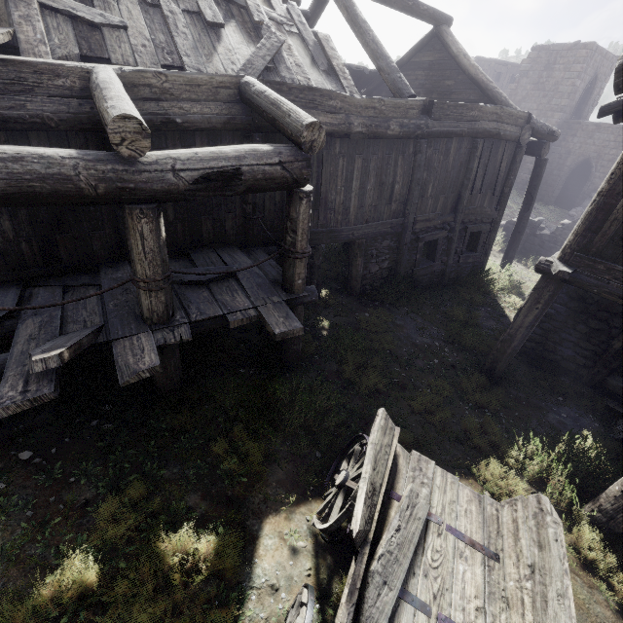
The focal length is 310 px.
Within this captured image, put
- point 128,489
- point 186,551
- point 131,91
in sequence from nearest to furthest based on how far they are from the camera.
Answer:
point 186,551
point 128,489
point 131,91

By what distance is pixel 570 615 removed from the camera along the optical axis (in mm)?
2520

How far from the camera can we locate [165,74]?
5.02 metres

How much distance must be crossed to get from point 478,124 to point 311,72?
5.11m

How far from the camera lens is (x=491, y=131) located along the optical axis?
9.31 meters

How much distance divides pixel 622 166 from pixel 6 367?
30.3ft

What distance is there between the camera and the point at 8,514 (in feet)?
10.7

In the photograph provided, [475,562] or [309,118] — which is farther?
[309,118]

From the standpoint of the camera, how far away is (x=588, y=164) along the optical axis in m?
26.7

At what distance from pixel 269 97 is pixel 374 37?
242 inches

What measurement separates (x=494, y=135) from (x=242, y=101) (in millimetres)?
8035

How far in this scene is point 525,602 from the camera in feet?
9.37

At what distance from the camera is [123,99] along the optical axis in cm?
363

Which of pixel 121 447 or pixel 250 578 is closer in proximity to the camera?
pixel 250 578

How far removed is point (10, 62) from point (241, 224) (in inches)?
154

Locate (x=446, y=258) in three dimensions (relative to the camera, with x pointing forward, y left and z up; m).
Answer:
(11.19, -4.84, 1.91)

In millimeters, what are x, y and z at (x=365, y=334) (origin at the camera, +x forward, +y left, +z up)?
(7938, -1377, -583)

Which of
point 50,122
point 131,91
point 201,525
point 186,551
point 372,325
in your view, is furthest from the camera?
point 372,325

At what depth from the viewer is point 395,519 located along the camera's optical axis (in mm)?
3215

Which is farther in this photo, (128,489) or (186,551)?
(128,489)

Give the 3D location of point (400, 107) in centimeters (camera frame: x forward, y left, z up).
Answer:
(747, -214, 489)

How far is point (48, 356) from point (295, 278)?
3.47m

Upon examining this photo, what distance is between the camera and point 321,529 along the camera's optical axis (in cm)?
346
